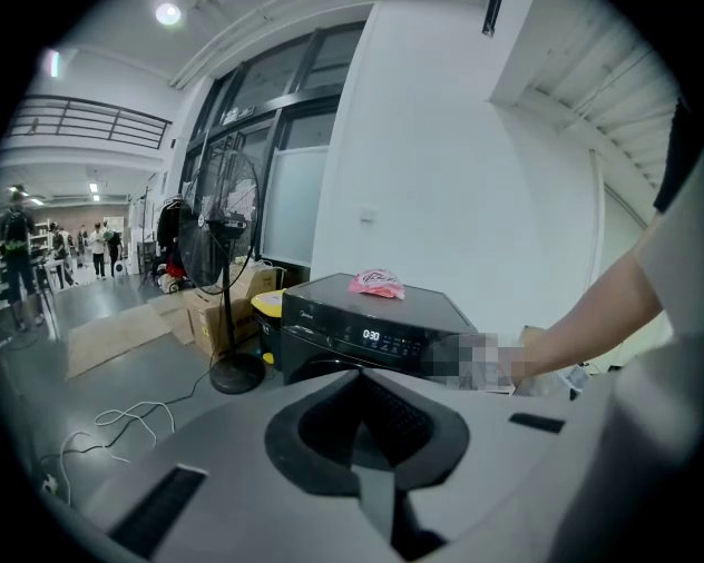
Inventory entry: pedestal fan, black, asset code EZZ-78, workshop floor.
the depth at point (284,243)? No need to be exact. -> Approximately 1731 mm.
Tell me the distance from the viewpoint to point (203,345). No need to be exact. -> Approximately 1082 mm.
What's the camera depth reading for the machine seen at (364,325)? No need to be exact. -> Approximately 424 mm.
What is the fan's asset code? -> The fan's asset code is EZZ-78.
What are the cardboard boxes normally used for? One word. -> Storage
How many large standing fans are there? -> There is one large standing fan.
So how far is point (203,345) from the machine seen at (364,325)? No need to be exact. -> Approximately 1487 mm.
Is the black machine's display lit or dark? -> It is lit.
